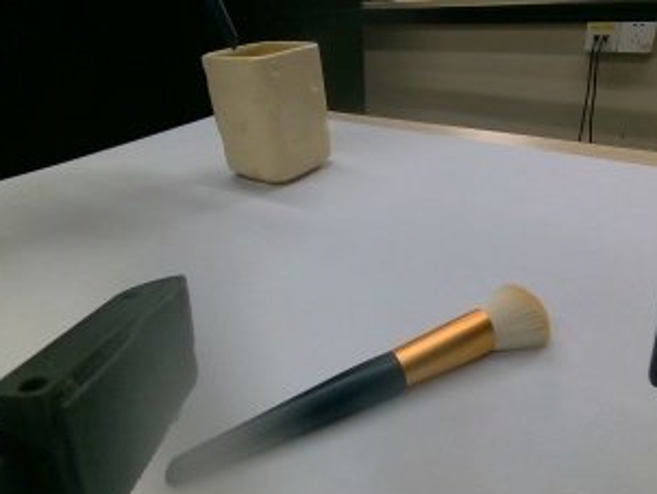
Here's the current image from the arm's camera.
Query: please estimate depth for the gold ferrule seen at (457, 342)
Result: 20.7 cm
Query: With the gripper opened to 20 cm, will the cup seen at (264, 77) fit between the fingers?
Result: Yep
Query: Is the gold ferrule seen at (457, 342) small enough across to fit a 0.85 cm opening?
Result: Nope
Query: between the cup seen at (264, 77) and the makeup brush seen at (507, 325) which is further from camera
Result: The cup
